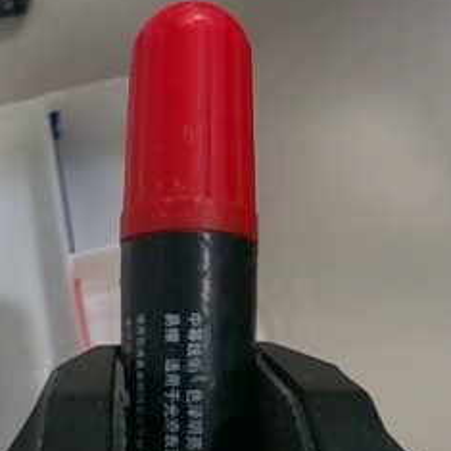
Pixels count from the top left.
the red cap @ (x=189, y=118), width roughly 17 mm
